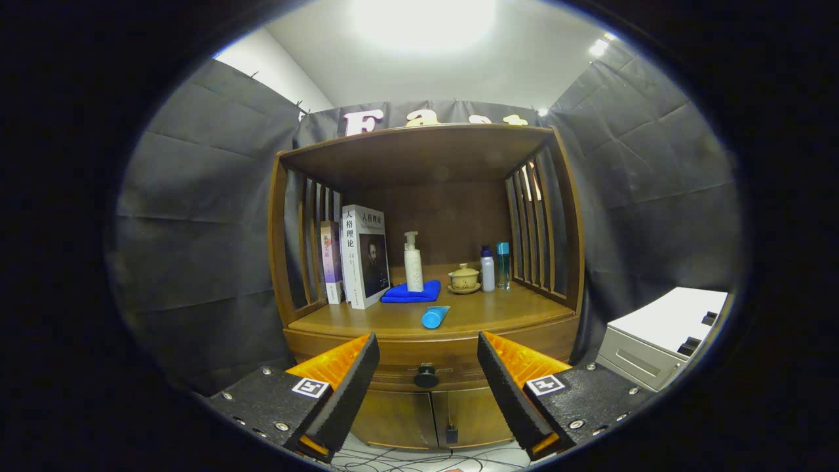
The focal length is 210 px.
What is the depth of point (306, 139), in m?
1.069
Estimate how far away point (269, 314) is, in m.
0.718
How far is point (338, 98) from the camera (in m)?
1.597
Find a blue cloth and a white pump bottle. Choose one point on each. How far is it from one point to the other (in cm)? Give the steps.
Blue cloth: pixel (397, 295), depth ≈ 50.2 cm
White pump bottle: pixel (411, 253), depth ≈ 55.1 cm
Gap across the image ≈ 12.1 cm
Depth gap = 55.1 − 50.2 = 4.9 cm
Straight-line distance = √(gap across the image² + depth gap²) = √(12.1² + 4.9²) = 13.1 cm
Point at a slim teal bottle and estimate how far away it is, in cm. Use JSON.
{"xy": [502, 248], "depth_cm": 54.1}
